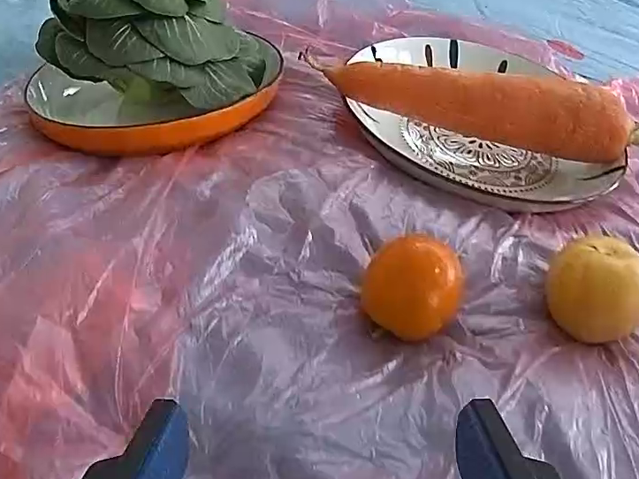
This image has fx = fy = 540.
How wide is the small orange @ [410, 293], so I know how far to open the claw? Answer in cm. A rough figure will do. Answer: 4
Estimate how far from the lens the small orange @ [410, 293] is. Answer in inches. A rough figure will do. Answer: 8
